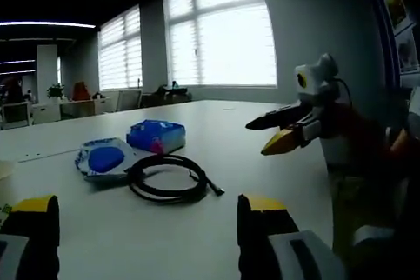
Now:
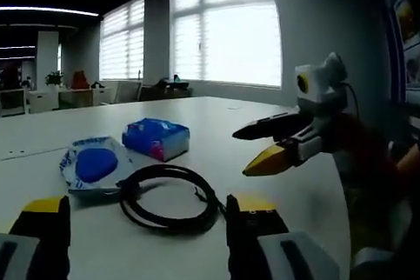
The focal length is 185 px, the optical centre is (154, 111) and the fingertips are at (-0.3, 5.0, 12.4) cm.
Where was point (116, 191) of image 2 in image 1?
[125, 176]
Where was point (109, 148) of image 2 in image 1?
[115, 146]
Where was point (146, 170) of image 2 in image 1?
[148, 159]
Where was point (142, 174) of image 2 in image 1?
[145, 162]
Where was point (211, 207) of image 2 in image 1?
[202, 183]
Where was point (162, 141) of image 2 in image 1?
[160, 137]
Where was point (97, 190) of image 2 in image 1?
[109, 175]
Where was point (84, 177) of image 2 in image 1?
[97, 169]
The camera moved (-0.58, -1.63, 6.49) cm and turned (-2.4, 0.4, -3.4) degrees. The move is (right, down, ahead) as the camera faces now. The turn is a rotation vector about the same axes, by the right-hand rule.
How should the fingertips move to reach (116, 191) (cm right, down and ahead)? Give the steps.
Match in image 1: (125, 176)
Lens distortion: too large to triangulate
Depth by eye ~ 24.2 cm
Right of the camera ~ -5.4 cm
Down from the camera ~ 11.5 cm
Offset = (right, down, depth) - fingertips = (-5.4, 11.5, 24.2) - (-0.3, 5.0, 12.4) = (-5.1, 6.5, 11.8) cm
If I closed now, would that point be between the fingertips? no
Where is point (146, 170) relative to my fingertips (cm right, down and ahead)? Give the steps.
Match in image 1: (148, 159)
Lens distortion: small
Without the rotation = (148, 159) rotated by (2.4, -0.4, 3.4) degrees = (144, 150)
Parallax in y = 150 - 170 = -20 px
Pixels from centre = 150 - 111 = 39 px
Depth = (focal length * move down - pixels from centre * move ahead) / parallax = (185 * (-1.63) - 39 * 6.49) / (-20) = (-301.55 - 253.11) / (-20) = -554.66 / (-20) = 27.7 cm
Right of the camera ~ -1.2 cm
Down from the camera ~ 9.4 cm
Offset = (right, down, depth) - fingertips = (-1.2, 9.4, 27.7) - (-0.3, 5.0, 12.4) = (-0.9, 4.4, 15.3) cm
If I closed now, would that point be between the fingertips? no
